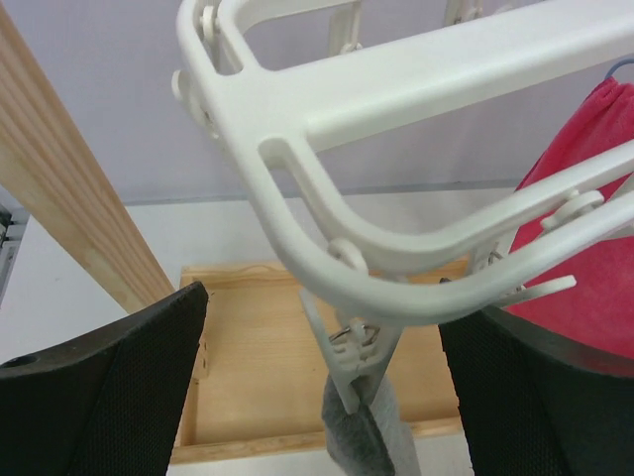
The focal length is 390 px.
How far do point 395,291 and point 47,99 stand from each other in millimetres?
180

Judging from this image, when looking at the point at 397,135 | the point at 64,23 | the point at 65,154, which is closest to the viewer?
the point at 65,154

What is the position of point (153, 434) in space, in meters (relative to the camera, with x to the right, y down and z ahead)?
(-0.046, 0.053, 0.105)

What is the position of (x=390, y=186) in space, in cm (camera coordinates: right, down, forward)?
(12.2, -9.4, 69.6)

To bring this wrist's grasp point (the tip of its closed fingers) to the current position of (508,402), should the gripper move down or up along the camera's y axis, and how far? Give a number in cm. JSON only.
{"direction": "down", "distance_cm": 2.0}

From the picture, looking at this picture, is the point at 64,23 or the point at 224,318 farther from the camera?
the point at 224,318

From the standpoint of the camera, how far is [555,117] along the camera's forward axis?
617 millimetres

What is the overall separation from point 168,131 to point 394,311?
0.540m

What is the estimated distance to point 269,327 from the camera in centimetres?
53.7

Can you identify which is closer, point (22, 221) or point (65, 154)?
point (65, 154)

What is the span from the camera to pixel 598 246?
389mm

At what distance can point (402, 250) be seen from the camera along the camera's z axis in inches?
3.66

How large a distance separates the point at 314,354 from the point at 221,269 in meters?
0.171

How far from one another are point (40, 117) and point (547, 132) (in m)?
0.701

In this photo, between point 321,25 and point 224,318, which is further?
point 224,318

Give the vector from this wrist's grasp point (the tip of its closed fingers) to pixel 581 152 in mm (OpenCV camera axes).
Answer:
(241, -100, 207)

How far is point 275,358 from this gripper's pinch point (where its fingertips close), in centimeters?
39.7

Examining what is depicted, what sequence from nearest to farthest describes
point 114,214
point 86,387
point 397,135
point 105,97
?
point 86,387
point 114,214
point 105,97
point 397,135

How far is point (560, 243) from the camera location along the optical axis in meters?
0.087

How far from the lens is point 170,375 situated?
11.5 centimetres

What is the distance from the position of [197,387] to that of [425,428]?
28.2cm

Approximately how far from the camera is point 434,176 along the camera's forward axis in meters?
0.700

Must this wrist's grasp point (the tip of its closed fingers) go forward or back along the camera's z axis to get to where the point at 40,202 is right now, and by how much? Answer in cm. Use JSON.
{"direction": "forward", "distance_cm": 2.7}

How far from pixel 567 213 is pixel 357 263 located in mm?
54

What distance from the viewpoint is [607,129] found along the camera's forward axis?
0.330m

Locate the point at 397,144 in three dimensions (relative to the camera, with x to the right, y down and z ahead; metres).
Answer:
(0.120, -0.152, 0.621)

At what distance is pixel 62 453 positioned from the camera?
0.233ft
